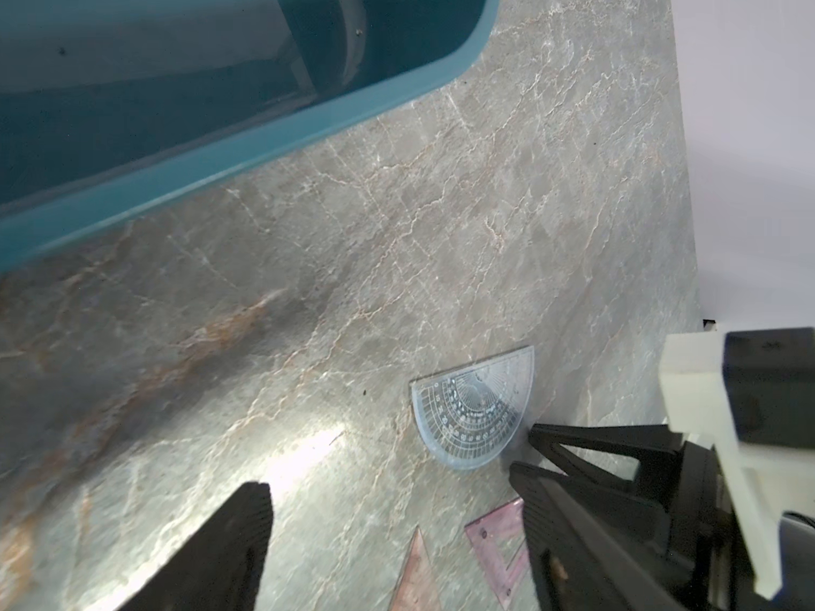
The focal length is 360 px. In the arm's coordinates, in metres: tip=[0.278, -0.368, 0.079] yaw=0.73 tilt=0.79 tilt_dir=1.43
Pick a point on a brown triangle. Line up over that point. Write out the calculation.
Brown triangle: pixel (417, 600)
Spot straight below the gripper: (297, 433)
Gap right in the picture ≈ 0.065 m
Gap up in the picture ≈ -0.093 m
Picture right, in the arm's axes = (cos(yaw), sin(yaw)) = (cos(0.73), sin(0.73)) = (0.745, 0.667)
Picture up, in the arm's axes = (-sin(yaw), cos(yaw)) = (-0.667, 0.745)
Move = gap right * picture right + gap up * picture up = 0.065 * (0.745, 0.667) + (-0.093) * (-0.667, 0.745) = (0.110, -0.026) m
Goal = tip + move = (0.278, -0.368) + (0.110, -0.026) = (0.388, -0.394) m
Distance to move = sqrt(0.110^2 + (-0.026)^2) = 0.113 m
Lined up already (within 0.02 m)? 0.113 >= 0.02, so no
